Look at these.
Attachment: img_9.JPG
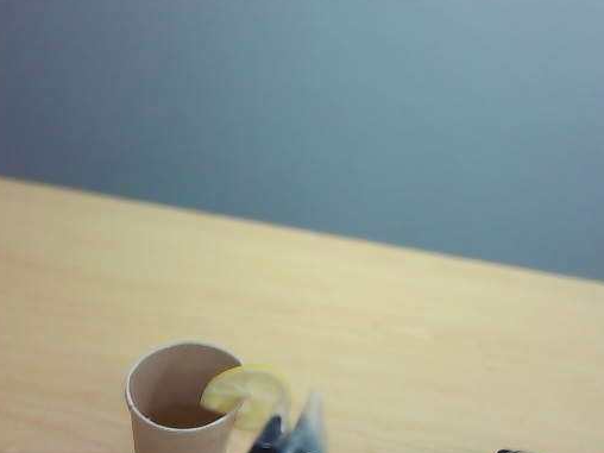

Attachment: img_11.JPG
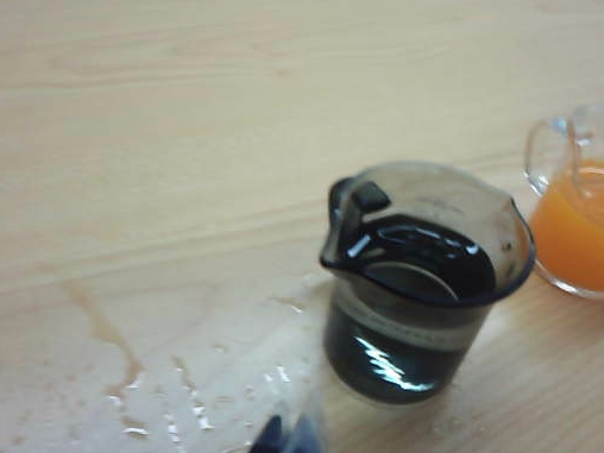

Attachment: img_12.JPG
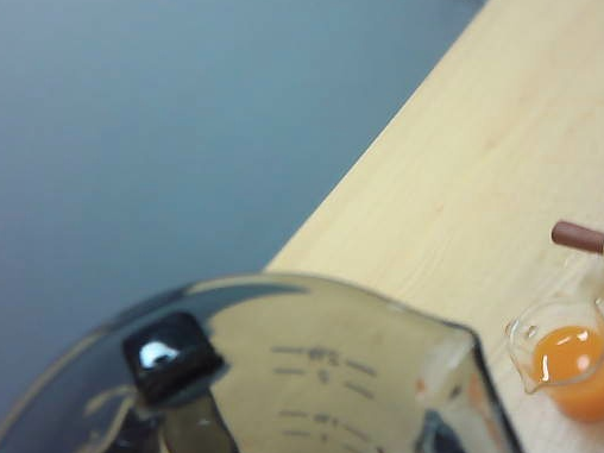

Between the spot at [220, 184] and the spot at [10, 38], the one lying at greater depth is the spot at [220, 184].
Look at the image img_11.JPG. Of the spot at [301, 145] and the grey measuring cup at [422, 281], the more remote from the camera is the spot at [301, 145].
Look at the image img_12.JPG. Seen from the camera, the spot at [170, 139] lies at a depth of one hundred fifty-three centimetres.
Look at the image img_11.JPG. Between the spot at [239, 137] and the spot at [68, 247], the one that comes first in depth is the spot at [68, 247].
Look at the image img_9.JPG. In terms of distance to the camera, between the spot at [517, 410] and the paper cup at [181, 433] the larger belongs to the spot at [517, 410].
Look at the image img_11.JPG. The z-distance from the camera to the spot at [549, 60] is thirty-seven centimetres.
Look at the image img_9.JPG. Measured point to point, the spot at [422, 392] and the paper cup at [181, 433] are twenty-six centimetres apart.
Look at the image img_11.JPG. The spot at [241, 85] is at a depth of thirty-one centimetres.
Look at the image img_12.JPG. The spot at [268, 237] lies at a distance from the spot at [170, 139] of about forty-four centimetres.
